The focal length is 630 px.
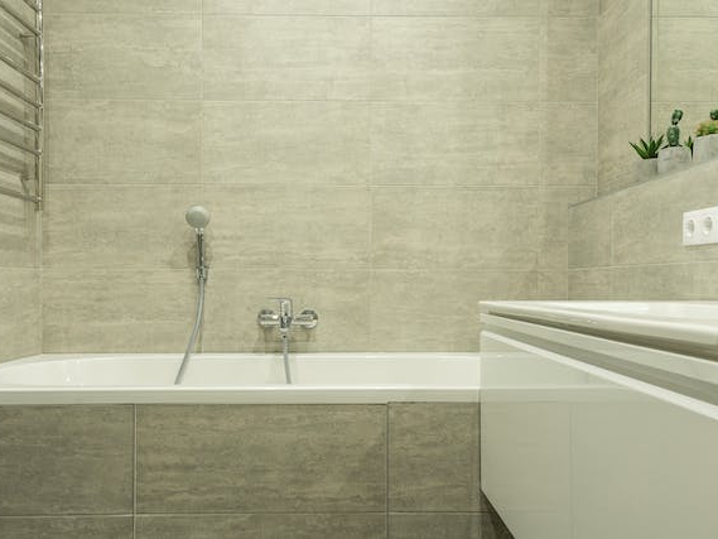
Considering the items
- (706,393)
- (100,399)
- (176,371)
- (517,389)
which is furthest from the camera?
(176,371)

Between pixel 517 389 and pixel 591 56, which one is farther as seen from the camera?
pixel 591 56

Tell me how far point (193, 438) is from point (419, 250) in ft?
4.06

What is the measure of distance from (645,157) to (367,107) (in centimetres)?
101

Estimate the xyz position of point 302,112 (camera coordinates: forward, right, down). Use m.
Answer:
(2.45, -0.22, -0.61)

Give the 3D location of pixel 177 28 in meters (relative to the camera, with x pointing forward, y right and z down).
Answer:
(2.43, -0.70, -0.93)

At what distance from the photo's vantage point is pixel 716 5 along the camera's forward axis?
1.73 m

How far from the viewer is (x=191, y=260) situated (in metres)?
2.43

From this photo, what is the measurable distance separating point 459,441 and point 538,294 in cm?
109

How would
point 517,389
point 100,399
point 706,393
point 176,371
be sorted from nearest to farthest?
point 706,393, point 517,389, point 100,399, point 176,371

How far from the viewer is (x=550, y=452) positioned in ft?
3.49

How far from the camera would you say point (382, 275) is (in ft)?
8.11

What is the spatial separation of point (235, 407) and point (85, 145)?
4.56ft

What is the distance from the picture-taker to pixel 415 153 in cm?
248

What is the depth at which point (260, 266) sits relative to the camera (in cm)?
245

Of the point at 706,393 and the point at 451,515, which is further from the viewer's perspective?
the point at 451,515

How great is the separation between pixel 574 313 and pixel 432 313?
5.01 ft

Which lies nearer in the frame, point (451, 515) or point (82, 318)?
point (451, 515)

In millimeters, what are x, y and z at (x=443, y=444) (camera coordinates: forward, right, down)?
(1594, 211, 439)

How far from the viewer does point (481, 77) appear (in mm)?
2491

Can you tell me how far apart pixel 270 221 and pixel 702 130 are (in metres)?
1.47

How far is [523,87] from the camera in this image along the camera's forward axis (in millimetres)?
2502

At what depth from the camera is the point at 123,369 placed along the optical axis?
2.34m
